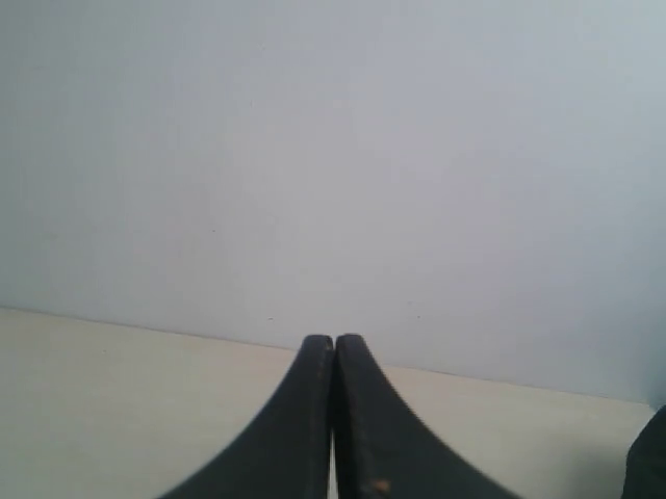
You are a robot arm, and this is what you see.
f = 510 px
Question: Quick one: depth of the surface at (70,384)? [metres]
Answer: 0.613 metres

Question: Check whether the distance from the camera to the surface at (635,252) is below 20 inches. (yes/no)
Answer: no

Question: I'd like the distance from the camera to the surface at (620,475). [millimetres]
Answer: 570 millimetres

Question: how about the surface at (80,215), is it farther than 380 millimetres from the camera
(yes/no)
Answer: yes

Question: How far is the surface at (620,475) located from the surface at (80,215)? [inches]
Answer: 29.2 inches

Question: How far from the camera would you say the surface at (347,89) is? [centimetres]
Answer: 61.8 centimetres

